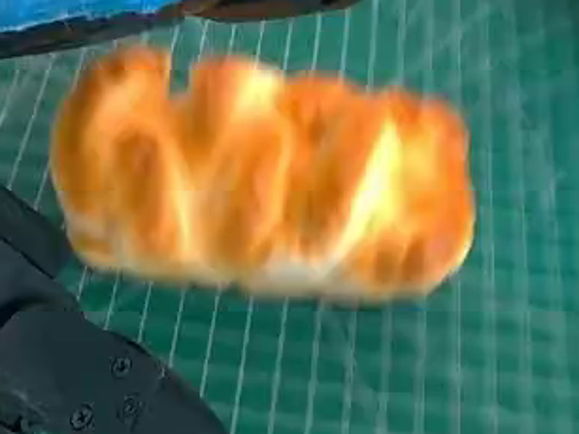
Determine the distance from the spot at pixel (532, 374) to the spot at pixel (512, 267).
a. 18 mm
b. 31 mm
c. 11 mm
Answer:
b. 31 mm
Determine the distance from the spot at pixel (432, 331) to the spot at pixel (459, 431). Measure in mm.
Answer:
27 mm
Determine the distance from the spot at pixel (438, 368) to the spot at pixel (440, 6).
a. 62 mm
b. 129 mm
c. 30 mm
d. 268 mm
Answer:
b. 129 mm
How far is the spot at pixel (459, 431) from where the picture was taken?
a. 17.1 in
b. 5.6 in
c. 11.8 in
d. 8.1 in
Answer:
d. 8.1 in
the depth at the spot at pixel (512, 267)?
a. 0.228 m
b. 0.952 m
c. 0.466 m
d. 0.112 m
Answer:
a. 0.228 m
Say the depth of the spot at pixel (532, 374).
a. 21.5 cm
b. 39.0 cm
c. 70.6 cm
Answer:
a. 21.5 cm
